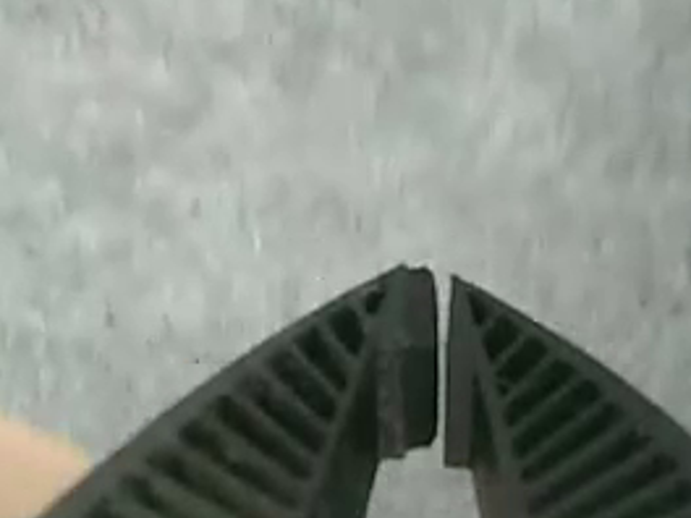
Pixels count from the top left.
which is nearer, the spot at pixel (579, 398) or the spot at pixel (634, 344)
The spot at pixel (579, 398)
From this vantage point, how far off is the spot at pixel (176, 155)?
23.1 cm
Are the camera and the spot at pixel (71, 419) separated by more than 15 cm? Reply YES or NO.
YES
Work out how far the spot at pixel (325, 422) is from the camera's viewpoint.
11.6 cm
Can you tell how far the spot at pixel (234, 302) is from the camera?
24.5 cm
Determine the distance from the spot at pixel (176, 155) to the spot at pixel (234, 302).
3.3 cm
